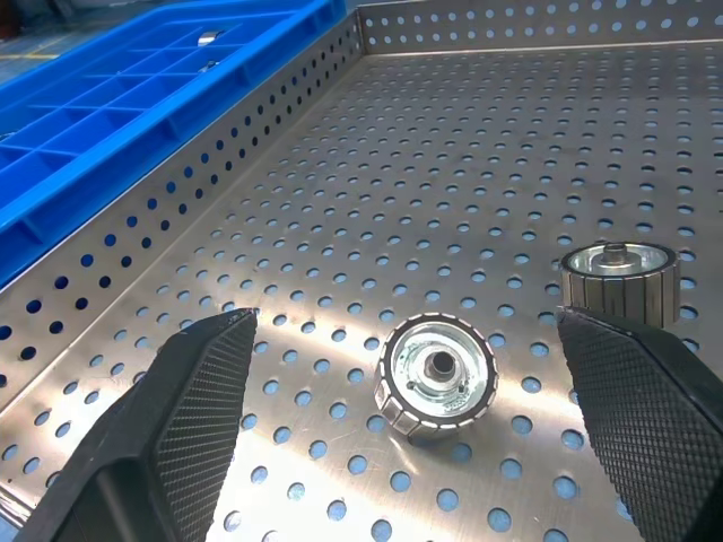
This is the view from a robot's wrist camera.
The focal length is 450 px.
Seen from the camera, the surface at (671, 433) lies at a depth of 6.6 cm.
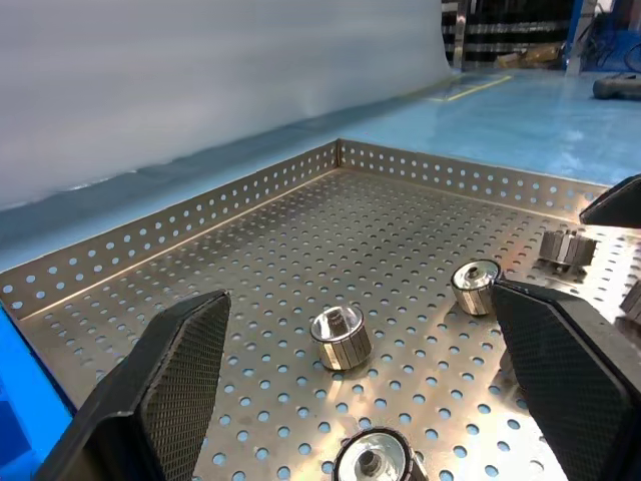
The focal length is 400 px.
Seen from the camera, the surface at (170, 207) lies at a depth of 37.8 cm.
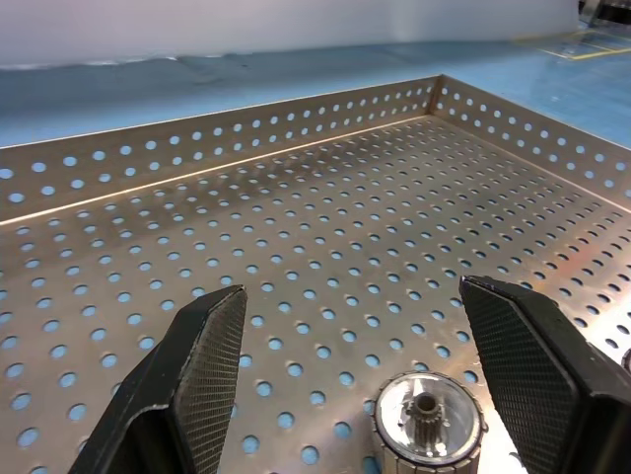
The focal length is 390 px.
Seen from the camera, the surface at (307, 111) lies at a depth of 30.3 cm.
